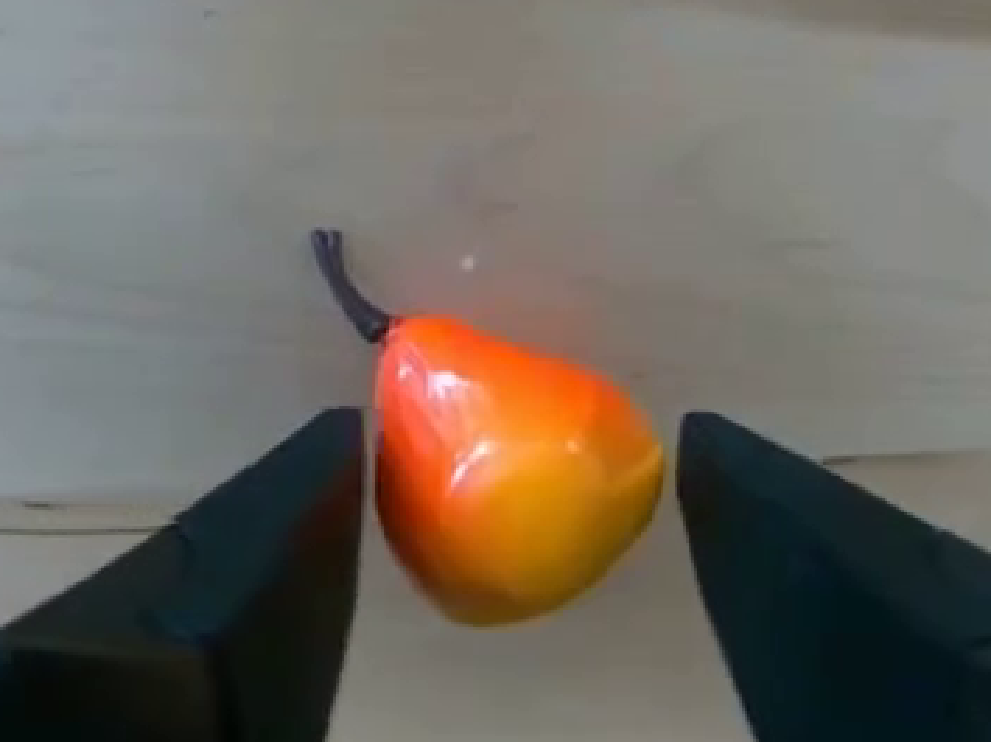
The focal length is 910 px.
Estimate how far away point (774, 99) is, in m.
0.119
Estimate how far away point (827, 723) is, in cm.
7.1
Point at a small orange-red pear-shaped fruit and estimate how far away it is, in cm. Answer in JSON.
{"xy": [510, 469], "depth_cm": 9.5}
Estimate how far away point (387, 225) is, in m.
0.122
